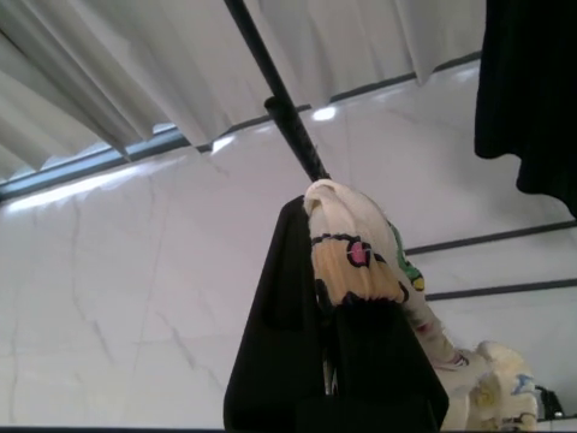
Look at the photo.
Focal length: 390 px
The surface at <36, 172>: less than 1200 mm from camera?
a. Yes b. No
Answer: b. No
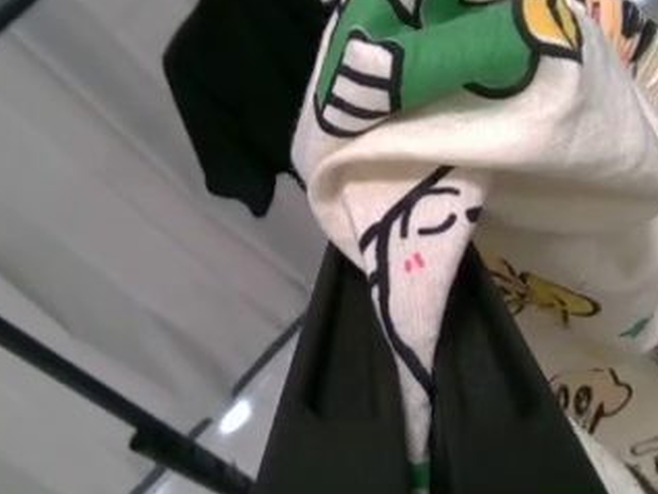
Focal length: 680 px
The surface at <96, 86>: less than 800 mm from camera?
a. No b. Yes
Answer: a. No
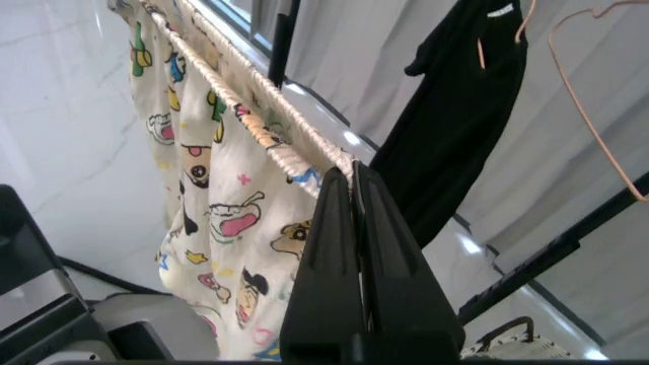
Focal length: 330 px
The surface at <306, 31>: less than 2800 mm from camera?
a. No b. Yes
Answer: b. Yes
